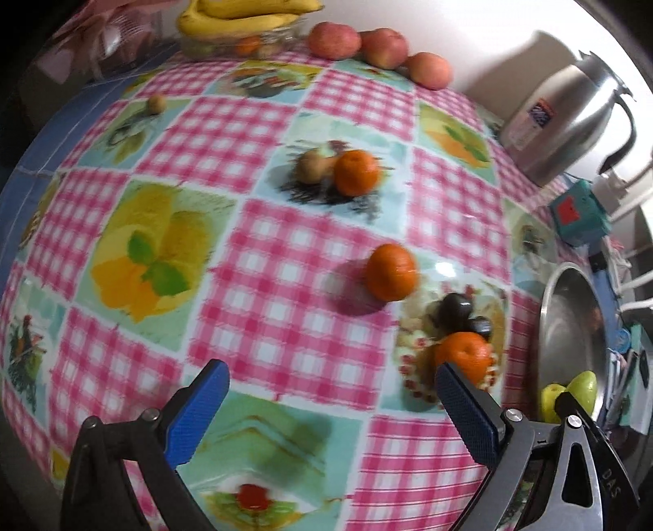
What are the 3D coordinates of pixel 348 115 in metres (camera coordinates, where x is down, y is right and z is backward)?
(-0.178, 0.018, -0.215)

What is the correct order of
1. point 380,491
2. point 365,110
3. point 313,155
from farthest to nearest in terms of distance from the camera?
point 365,110 → point 313,155 → point 380,491

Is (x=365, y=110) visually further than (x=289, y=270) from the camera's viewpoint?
Yes

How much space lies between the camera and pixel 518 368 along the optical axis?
0.580ft

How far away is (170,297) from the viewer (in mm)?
140

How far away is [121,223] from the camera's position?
0.144 m

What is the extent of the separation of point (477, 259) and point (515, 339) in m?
0.084

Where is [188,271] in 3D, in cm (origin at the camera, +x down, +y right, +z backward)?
(-1.1, -9.4, -14.7)

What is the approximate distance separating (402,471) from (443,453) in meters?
0.036

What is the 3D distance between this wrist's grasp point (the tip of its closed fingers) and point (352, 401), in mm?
41

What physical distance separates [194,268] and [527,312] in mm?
295

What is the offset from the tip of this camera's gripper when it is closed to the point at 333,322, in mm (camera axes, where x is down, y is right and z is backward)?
(-13, 2, -27)

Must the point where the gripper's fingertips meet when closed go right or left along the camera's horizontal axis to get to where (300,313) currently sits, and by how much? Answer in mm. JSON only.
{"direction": "left", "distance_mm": 19}

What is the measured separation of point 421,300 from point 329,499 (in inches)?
6.03

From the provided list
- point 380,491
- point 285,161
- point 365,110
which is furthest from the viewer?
point 365,110

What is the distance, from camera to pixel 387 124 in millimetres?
222

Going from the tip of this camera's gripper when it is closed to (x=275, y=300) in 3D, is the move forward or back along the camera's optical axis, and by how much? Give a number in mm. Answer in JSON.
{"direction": "forward", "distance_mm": 24}

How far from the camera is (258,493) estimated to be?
0.113 meters

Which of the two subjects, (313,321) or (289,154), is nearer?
(313,321)

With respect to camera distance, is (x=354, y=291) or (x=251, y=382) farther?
(x=354, y=291)

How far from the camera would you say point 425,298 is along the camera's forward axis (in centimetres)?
17.5

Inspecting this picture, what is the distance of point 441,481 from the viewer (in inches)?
5.27

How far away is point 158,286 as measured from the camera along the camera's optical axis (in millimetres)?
140

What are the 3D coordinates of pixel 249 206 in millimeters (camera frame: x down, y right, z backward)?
(-59, -59, -168)

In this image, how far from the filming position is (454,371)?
0.315 ft

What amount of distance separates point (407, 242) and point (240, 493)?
21.2cm

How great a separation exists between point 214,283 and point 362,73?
1.110ft
